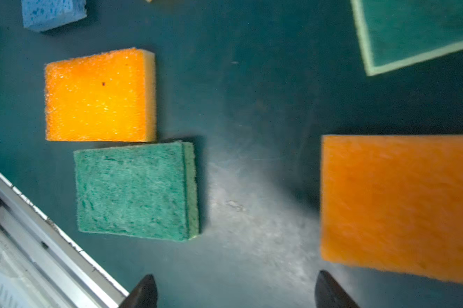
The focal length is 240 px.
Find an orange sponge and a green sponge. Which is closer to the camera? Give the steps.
Orange sponge: at (444, 208), depth ≈ 11.6 cm
Green sponge: at (135, 183), depth ≈ 19.6 cm
Compare the depths: 11.6 < 19.6
Closer to the camera: orange sponge
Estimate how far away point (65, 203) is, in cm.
25.4
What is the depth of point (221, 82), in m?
0.179
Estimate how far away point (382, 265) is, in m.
0.127
